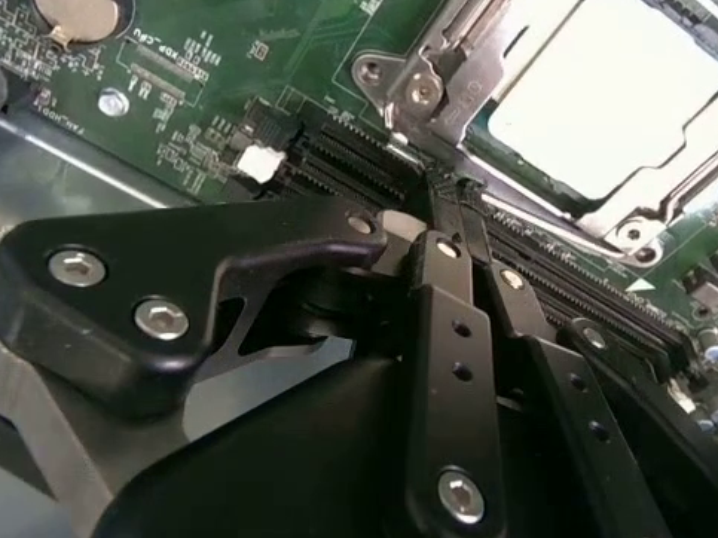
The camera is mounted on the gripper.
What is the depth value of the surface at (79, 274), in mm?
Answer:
Around 73 mm.
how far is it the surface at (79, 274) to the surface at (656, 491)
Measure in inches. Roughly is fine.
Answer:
Around 4 in.
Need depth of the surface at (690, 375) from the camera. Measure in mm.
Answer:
Around 173 mm.
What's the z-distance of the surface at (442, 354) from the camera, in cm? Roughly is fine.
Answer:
Around 8 cm.
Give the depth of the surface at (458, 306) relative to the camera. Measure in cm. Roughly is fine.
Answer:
Around 10 cm.
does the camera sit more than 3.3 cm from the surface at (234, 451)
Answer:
Yes.
